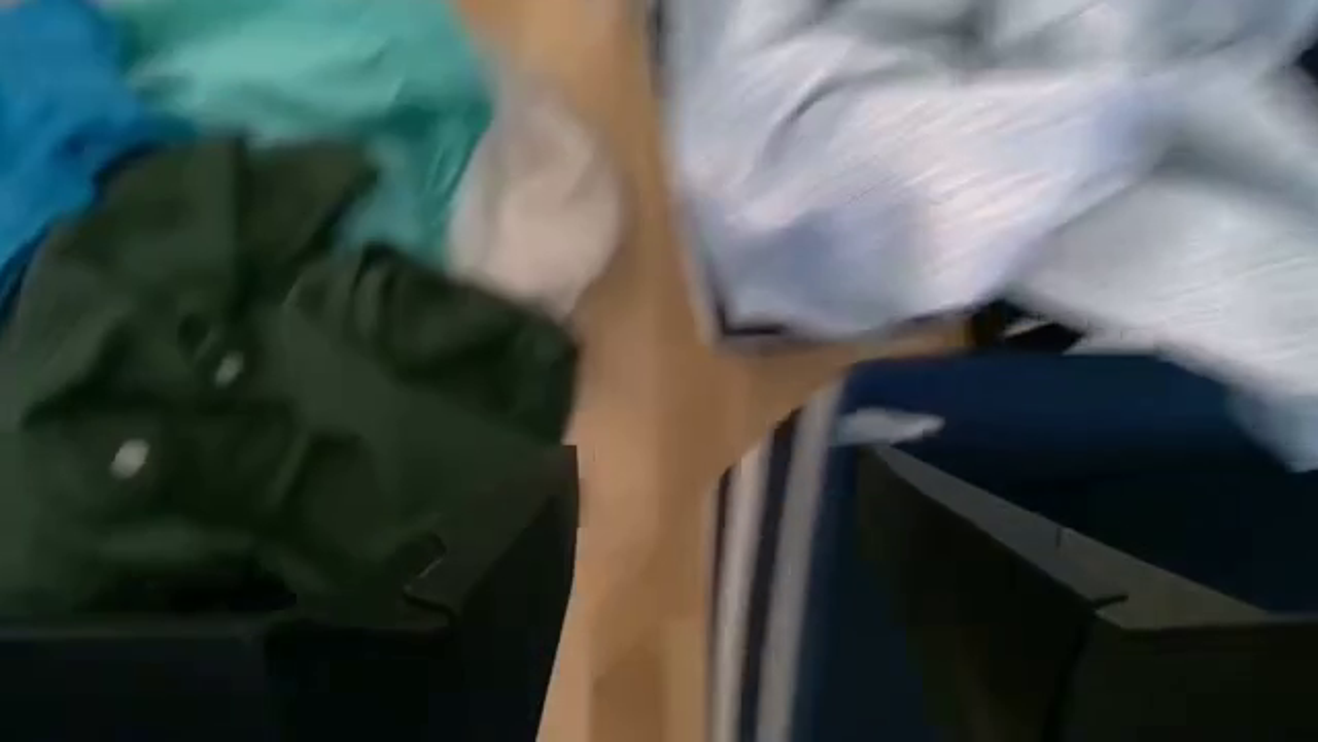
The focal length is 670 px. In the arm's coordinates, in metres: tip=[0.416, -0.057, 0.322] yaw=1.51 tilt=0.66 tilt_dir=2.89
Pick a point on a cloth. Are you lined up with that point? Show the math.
Cloth: pixel (276, 398)
Going straight down, the gripper lands at: (597, 546)
Offset right in the picture ≈ -0.175 m
Offset up in the picture ≈ 0.072 m
Picture right, in the arm's axes = (cos(yaw), sin(yaw)) = (cos(1.51), sin(1.51)) = (0.061, 0.998)
Picture up, in the arm's axes = (-sin(yaw), cos(yaw)) = (-0.998, 0.061)
Move = offset right * picture right + offset up * picture up = -0.175 * (0.061, 0.998) + 0.072 * (-0.998, 0.061) = (-0.083, -0.170) m
Goal = tip + move = (0.416, -0.057) + (-0.083, -0.170) = (0.333, -0.227) m
Distance to move = sqrt((-0.083)^2 + (-0.170)^2) = 0.189 m
Lined up (within 0.02 m)? 0.189 >= 0.02, so no
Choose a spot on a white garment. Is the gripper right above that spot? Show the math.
White garment: pixel (538, 207)
Going straight down, the gripper lands at: (597, 546)
Offset right in the picture ≈ -0.046 m
Offset up in the picture ≈ 0.207 m
Picture right, in the arm's axes = (cos(yaw), sin(yaw)) = (cos(1.51), sin(1.51)) = (0.061, 0.998)
Picture up, in the arm's axes = (-sin(yaw), cos(yaw)) = (-0.998, 0.061)
Move = offset right * picture right + offset up * picture up = -0.046 * (0.061, 0.998) + 0.207 * (-0.998, 0.061) = (-0.209, -0.033) m
Goal = tip + move = (0.416, -0.057) + (-0.209, -0.033) = (0.207, -0.090) m
Distance to move = sqrt((-0.209)^2 + (-0.033)^2) = 0.212 m
Lined up (within 0.02 m)? 0.212 >= 0.02, so no
